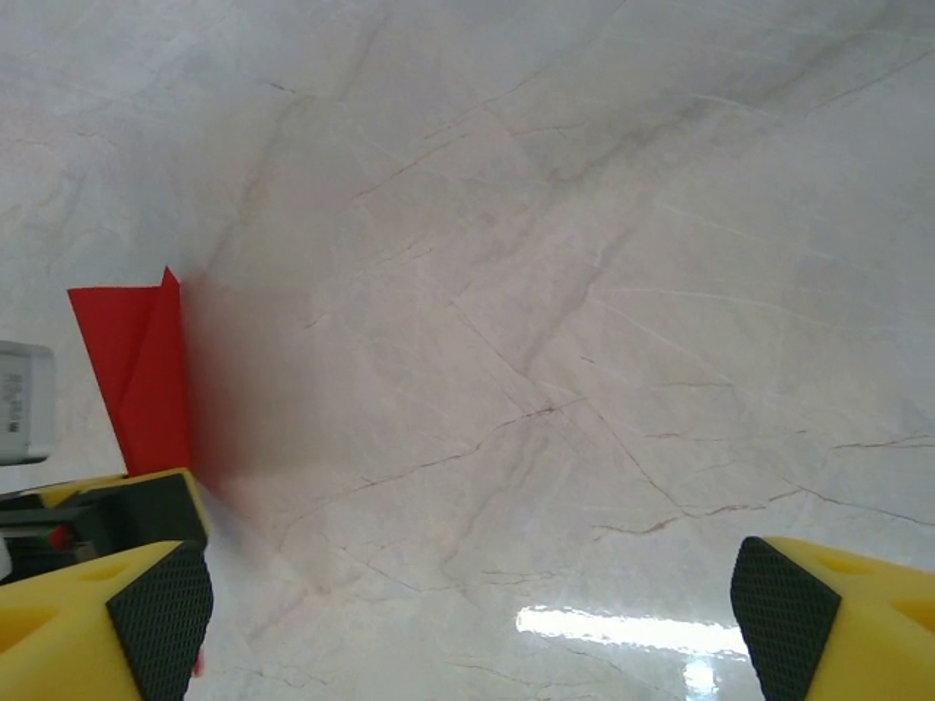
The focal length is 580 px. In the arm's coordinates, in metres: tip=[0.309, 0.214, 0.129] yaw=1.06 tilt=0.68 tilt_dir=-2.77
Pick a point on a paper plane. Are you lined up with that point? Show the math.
Paper plane: at (139, 380)
Where the gripper would land if lowered vertically: (653, 440)
Error right in the picture ~ -0.240 m
Error up in the picture ~ 0.012 m
Picture right, in the arm's axes = (cos(yaw), sin(yaw)) = (cos(1.06), sin(1.06)) = (0.489, 0.872)
Picture up, in the arm's axes = (-sin(yaw), cos(yaw)) = (-0.872, 0.489)
Move = error right * picture right + error up * picture up = -0.240 * (0.489, 0.872) + 0.012 * (-0.872, 0.489) = (-0.128, -0.203) m
Goal = tip + move = (0.309, 0.214) + (-0.128, -0.203) = (0.181, 0.011) m
Distance to move = sqrt((-0.128)**2 + (-0.203)**2) = 0.240 m
Lined up (within 0.02 m)? 0.240 >= 0.02, so no
